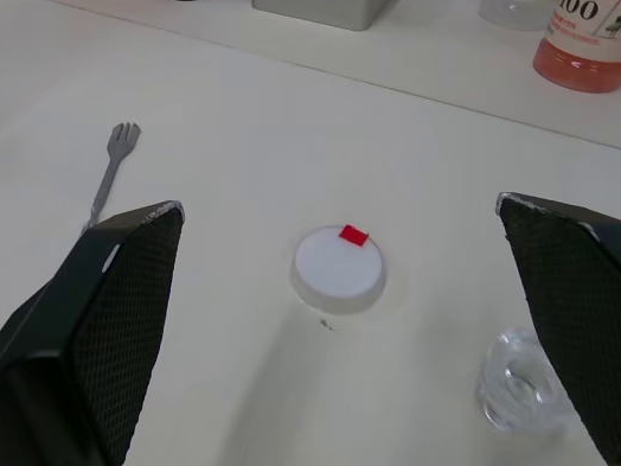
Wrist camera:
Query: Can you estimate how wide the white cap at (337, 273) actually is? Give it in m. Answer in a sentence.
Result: The white cap at (337, 273) is roughly 0.037 meters across.
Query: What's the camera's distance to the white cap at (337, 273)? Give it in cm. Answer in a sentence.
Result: The z-distance from the camera to the white cap at (337, 273) is 18.9 centimeters.
